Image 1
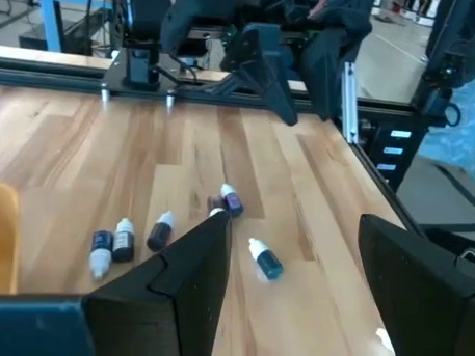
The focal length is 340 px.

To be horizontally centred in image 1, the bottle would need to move right.
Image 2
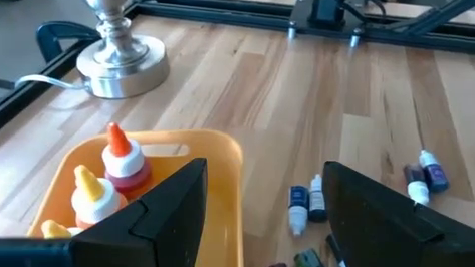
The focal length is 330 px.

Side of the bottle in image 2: right.
